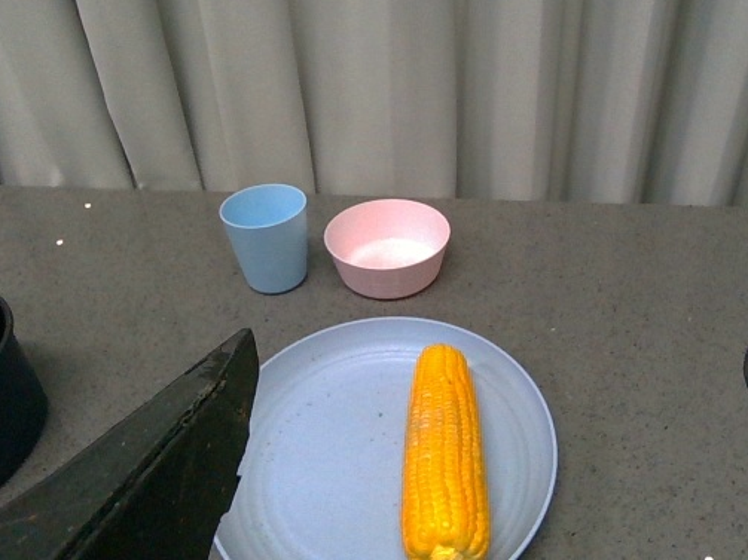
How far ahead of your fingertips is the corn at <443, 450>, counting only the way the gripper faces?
156 mm.
